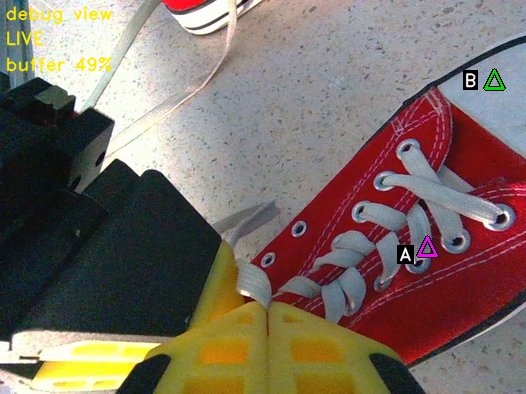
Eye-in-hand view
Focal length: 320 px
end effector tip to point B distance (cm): 11.8
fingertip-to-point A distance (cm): 6.5
